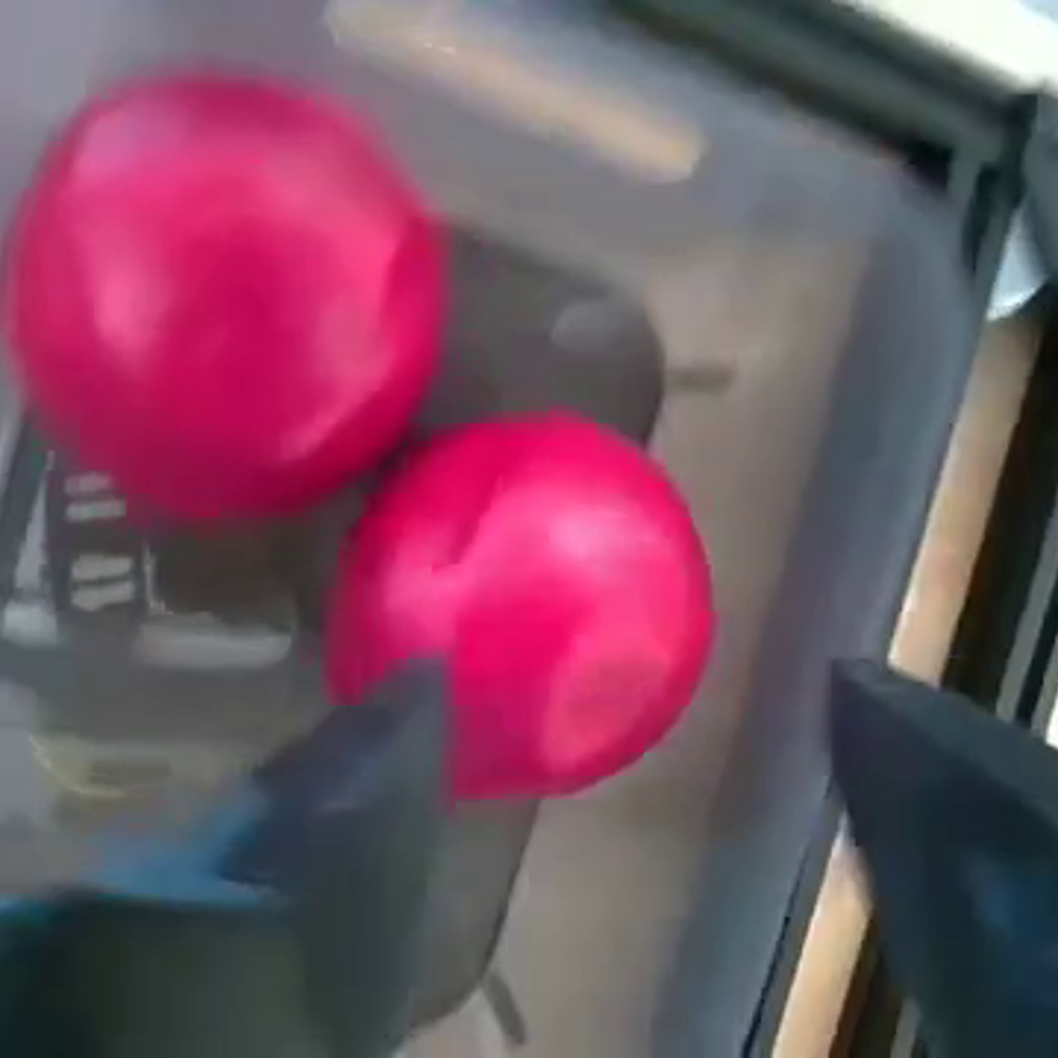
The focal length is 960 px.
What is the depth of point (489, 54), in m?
0.191
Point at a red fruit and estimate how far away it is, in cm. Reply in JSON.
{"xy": [227, 251], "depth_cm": 12.5}
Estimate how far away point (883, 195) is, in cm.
22.2
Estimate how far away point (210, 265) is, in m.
0.125
